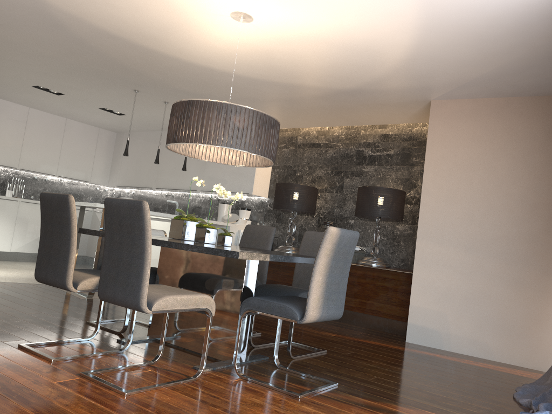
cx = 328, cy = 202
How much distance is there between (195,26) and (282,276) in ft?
10.6

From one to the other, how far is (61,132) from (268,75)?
5255 mm

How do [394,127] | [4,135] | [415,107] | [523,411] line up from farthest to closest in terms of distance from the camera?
[4,135], [394,127], [415,107], [523,411]

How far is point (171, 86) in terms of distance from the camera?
5.64 meters

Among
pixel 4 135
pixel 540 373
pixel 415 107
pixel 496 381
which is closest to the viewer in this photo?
pixel 496 381

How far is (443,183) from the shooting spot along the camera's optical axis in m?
4.79

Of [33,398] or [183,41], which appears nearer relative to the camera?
[33,398]

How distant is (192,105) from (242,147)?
44 cm

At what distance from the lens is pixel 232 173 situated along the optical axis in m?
7.27

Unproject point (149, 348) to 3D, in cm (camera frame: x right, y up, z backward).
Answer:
(-124, -101, -327)

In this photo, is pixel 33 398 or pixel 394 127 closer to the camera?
pixel 33 398

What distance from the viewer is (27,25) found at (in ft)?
14.1

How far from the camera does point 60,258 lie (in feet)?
9.25

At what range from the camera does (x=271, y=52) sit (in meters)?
4.23

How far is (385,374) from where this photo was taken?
3.36 m

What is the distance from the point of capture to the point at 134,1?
3.59m

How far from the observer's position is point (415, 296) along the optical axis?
477cm

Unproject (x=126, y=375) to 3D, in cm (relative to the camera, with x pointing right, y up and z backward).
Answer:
(-112, -96, -264)

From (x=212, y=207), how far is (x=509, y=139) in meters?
4.97

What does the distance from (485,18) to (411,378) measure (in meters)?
2.53

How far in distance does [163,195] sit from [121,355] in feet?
19.4

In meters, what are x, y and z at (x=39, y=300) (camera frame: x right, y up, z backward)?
(-2.76, -0.94, -4.52)

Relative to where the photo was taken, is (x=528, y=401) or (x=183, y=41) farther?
(x=183, y=41)
